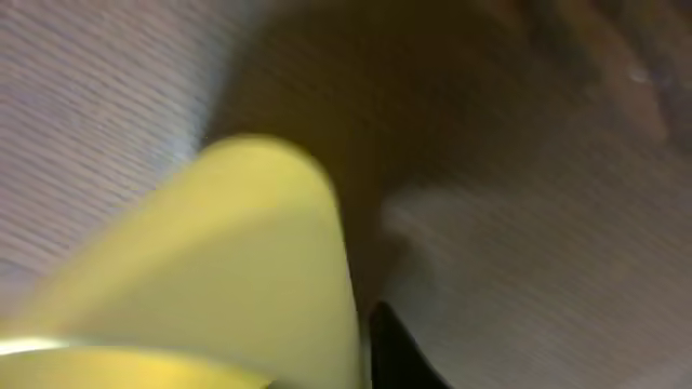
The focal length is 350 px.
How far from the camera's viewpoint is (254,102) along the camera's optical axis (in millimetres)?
115

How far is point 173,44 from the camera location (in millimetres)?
107

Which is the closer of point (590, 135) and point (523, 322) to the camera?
point (590, 135)

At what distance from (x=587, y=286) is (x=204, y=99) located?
6.55 inches

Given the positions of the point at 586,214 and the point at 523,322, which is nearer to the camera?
the point at 586,214

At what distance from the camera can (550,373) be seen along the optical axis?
0.581 ft

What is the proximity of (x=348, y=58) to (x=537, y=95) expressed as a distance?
60 millimetres

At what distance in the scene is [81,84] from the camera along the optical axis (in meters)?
0.116

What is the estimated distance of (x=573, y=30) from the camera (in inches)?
3.87

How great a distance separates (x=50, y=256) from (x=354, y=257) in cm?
13.9

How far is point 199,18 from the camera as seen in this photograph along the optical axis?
0.103m

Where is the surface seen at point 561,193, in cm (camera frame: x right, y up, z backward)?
(7.6, 0.0, -12.5)

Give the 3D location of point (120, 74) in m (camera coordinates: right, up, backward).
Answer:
(-0.074, 0.039, -0.113)

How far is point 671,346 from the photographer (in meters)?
0.161

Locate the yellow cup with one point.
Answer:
[216, 280]

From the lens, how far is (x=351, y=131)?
118 mm

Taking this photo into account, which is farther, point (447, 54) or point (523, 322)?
point (523, 322)

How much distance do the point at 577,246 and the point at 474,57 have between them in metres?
0.087
